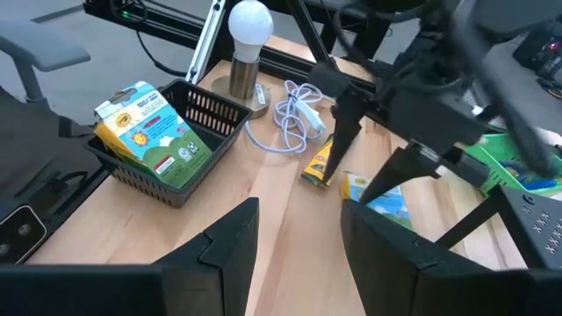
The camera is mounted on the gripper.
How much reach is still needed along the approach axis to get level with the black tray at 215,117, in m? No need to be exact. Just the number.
0.28
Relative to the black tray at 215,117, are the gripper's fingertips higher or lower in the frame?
lower
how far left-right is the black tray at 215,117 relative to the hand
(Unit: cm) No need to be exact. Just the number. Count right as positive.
-10
